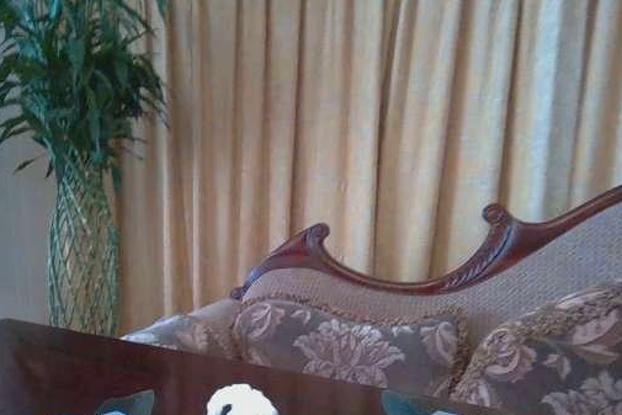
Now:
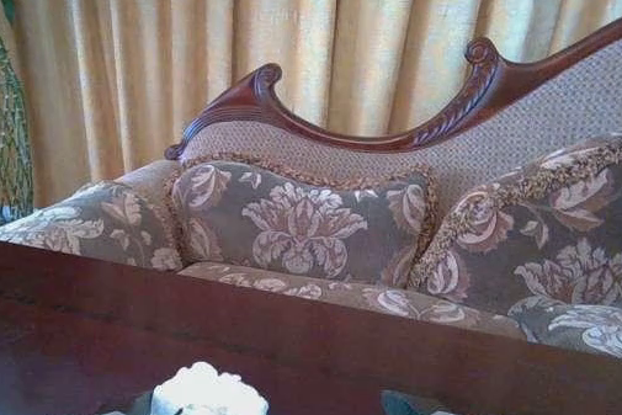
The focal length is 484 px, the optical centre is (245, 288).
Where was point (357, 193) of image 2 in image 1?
[395, 329]
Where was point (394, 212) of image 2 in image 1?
[428, 345]
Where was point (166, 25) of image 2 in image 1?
[237, 193]
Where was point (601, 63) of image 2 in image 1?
[603, 222]
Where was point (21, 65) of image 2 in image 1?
[119, 224]
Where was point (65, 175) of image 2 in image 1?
[144, 312]
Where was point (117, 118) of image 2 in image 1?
[191, 266]
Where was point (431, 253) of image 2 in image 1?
[464, 382]
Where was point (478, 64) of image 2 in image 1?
[495, 224]
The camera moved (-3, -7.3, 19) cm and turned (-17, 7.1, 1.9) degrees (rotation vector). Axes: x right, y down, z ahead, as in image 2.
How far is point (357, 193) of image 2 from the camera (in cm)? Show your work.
In image 1: (395, 329)
Lens distortion: small
Without the rotation = (395, 329) rotated by (17, -7.1, -1.9) degrees = (332, 180)
Parallax in x = 332 - 357 = -25 px
Pixels from centre = 332 - 245 = 87 px
Depth = (focal length * move right - pixels from centre * move ahead) / parallax = (484 * (-3) - 87 * 19) / (-25) = (-1452 - 1653) / (-25) = -3105 / (-25) = 124.2 cm
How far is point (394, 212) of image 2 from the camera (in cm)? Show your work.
In image 1: (428, 345)
Lens distortion: small
Without the rotation = (428, 345) rotated by (17, -7.1, -1.9) degrees = (363, 196)
Parallax in x = 363 - 394 = -31 px
Pixels from centre = 363 - 245 = 118 px
Depth = (focal length * move right - pixels from centre * move ahead) / parallax = (484 * (-3) - 118 * 19) / (-31) = (-1452 - 2242) / (-31) = -3694 / (-31) = 119.2 cm
